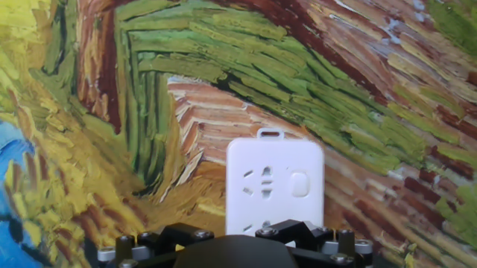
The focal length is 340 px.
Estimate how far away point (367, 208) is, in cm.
29.4
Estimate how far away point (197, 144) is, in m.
0.28
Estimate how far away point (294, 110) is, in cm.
28.5
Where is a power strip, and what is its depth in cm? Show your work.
Position in the image: (276, 164)
Edge pixels: (226, 182), (323, 182)
Span in pixels = 323 - 226 = 97 px
Physical span ~ 7.6 cm
Depth = focal length * physical span / span in pixels = 340 * 7.6 / 97 = 26.6 cm
